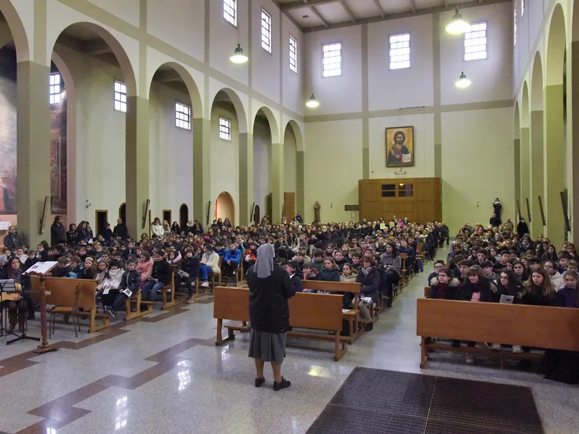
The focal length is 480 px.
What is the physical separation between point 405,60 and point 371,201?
8010 mm

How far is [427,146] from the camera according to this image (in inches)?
1038

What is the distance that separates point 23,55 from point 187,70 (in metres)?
6.69

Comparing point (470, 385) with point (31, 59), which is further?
point (31, 59)

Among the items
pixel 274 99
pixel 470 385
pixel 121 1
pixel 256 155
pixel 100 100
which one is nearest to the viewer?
pixel 470 385

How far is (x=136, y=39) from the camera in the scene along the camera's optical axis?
14.1 m

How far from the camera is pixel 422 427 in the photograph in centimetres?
421

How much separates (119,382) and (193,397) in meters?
1.01

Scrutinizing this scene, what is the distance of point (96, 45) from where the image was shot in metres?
16.4

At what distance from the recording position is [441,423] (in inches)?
168

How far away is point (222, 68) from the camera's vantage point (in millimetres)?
18890

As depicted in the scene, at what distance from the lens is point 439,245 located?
70.6 feet

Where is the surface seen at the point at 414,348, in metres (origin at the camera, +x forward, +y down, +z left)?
(6.60, 1.80, -1.71)

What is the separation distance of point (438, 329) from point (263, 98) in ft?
60.9

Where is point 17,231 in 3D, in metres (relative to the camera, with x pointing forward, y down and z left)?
(10.88, 0.35, 6.32)

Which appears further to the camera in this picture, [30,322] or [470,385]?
[30,322]

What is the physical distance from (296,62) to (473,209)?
41.8 feet

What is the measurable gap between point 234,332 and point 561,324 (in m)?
4.40

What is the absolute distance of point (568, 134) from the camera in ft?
34.2

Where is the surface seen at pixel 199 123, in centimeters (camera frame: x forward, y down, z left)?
(1757, -349, 335)

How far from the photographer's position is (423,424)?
4.26m

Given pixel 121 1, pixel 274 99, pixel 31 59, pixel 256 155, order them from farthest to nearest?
pixel 256 155 > pixel 274 99 > pixel 121 1 > pixel 31 59

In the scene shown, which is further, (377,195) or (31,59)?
(377,195)
